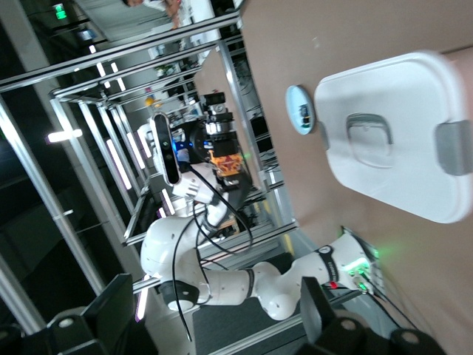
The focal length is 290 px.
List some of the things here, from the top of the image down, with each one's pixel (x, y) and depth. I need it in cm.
- light blue round object: [299, 106], 103.1 cm
- white plastic container: [396, 132], 40.8 cm

